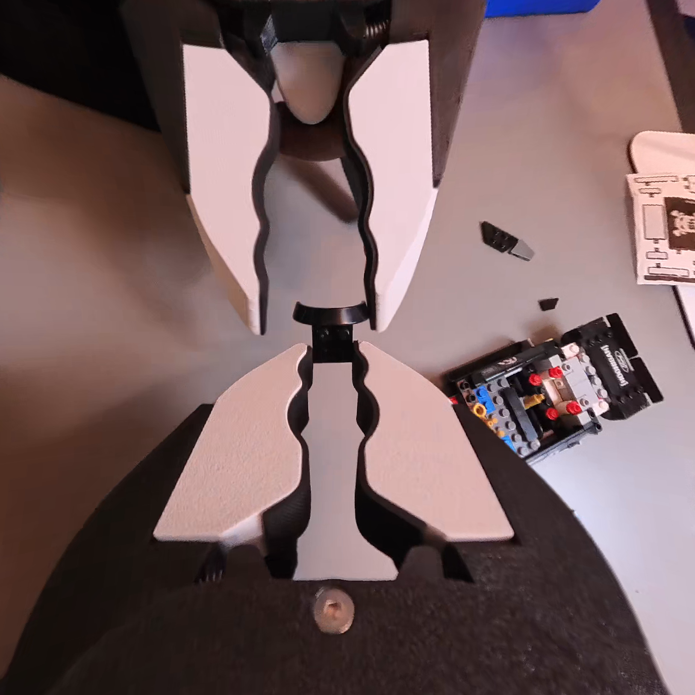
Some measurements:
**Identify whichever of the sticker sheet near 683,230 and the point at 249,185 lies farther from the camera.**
the sticker sheet near 683,230

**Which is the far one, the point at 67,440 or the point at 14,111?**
the point at 14,111

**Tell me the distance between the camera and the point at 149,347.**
about 19.1cm

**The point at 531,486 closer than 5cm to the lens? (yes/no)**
no

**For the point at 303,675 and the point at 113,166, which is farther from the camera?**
the point at 113,166

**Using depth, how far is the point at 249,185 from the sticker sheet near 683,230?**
about 36.2cm

